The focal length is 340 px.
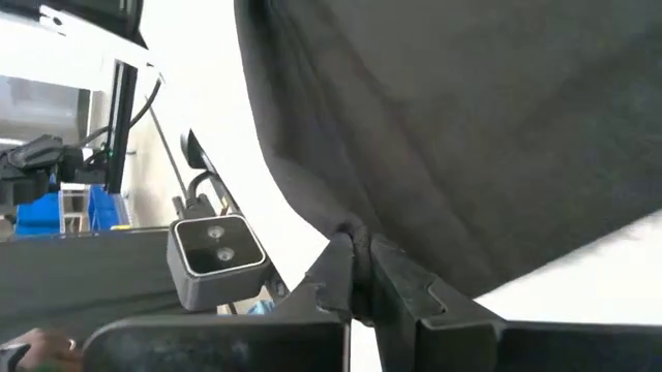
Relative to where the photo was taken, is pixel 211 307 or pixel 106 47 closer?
pixel 211 307

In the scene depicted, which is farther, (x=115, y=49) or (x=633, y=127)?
(x=115, y=49)

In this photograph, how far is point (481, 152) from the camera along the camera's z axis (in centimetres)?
11.3

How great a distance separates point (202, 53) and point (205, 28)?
22mm

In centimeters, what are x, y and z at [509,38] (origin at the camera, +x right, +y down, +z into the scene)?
(5.6, -4.8, 10.6)

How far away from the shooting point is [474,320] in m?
0.055

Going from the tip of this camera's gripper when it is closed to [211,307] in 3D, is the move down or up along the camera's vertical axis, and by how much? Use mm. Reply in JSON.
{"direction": "down", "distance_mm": 51}

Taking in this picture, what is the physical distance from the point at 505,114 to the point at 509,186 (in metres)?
0.024

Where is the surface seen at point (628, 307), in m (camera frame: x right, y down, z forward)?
(0.074, 0.030, 0.083)

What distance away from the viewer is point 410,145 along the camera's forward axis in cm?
13.2

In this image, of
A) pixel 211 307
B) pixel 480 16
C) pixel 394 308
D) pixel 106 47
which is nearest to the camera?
pixel 394 308

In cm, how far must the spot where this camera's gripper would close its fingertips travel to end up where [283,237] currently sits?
9.4

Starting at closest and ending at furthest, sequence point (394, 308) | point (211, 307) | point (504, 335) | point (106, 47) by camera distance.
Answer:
point (504, 335) < point (394, 308) < point (211, 307) < point (106, 47)

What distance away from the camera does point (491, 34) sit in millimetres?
110

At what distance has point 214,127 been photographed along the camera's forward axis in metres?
0.270

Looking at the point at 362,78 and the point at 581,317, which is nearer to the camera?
the point at 581,317

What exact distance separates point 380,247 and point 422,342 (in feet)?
0.117

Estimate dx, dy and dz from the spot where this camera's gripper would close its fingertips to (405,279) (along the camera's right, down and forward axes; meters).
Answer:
(0.005, 0.002, -0.037)

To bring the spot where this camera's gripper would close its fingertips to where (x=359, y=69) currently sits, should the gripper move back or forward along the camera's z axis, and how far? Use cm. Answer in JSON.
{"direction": "forward", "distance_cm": 4.1}

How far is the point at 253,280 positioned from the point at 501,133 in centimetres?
15.5

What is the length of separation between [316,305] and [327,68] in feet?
0.421

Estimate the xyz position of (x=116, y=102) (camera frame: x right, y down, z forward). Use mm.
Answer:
(-369, -144, 562)

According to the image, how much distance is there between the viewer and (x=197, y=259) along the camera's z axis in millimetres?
189

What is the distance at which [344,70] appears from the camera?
0.512ft

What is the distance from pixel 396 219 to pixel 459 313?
75 millimetres

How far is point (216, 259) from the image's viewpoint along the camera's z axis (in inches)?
7.56

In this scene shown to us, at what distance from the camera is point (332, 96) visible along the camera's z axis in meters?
0.160
